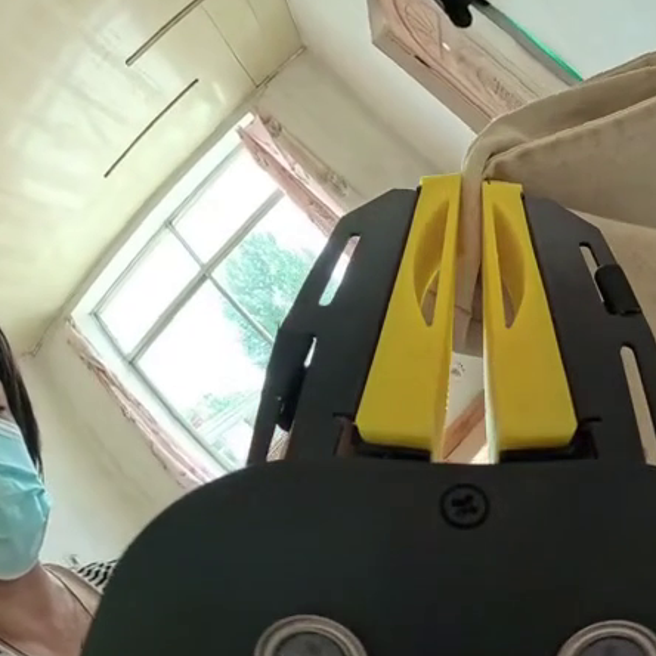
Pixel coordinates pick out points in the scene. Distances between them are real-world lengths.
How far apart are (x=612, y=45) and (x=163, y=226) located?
369.4 centimetres

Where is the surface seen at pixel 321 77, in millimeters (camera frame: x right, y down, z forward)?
(-152, -1928, 2926)

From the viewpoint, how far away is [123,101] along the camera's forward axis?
2265 mm

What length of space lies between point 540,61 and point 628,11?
47.9 centimetres

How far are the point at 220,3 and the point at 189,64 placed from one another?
463 millimetres

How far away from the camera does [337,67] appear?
8.931 ft

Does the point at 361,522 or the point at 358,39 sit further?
the point at 358,39

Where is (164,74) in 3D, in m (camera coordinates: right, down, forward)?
(-1.143, -1.456, 2.282)

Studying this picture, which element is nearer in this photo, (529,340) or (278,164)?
(529,340)

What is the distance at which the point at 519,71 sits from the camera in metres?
1.239

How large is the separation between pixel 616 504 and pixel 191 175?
377.8 cm

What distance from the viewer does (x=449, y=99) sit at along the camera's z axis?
6.332 ft

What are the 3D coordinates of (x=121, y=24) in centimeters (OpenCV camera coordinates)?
(-122.5, -141.4, 173.7)

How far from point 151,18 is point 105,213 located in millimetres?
1739

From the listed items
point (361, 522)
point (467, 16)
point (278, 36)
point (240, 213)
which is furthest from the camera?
point (240, 213)

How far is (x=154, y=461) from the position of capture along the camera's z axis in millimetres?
3515

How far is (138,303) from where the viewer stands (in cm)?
381.8

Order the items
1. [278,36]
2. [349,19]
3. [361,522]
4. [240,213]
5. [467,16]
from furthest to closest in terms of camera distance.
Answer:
[240,213]
[278,36]
[349,19]
[467,16]
[361,522]

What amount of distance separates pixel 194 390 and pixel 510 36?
3.796m

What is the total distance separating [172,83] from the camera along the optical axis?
240.0 centimetres

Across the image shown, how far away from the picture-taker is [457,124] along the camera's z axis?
2084 millimetres

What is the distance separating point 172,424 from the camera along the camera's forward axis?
3.908 metres

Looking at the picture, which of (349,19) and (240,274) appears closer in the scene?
(349,19)
